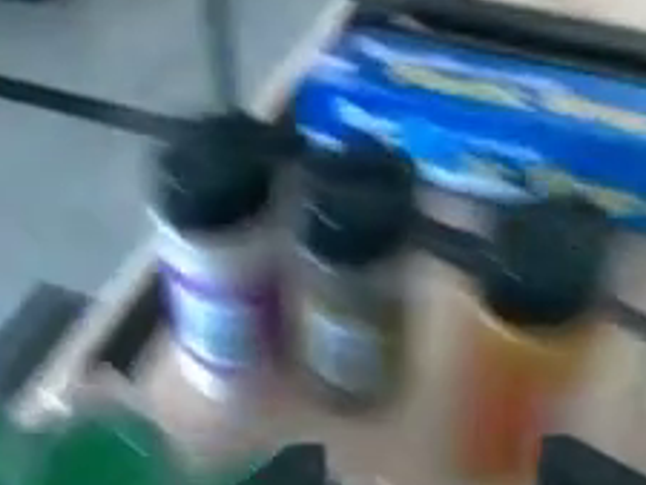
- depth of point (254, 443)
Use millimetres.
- 348 mm
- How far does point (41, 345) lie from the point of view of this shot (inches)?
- 29.6 in
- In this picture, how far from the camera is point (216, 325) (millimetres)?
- 332 mm
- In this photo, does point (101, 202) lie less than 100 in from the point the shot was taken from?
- Yes
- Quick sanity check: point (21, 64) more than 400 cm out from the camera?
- No
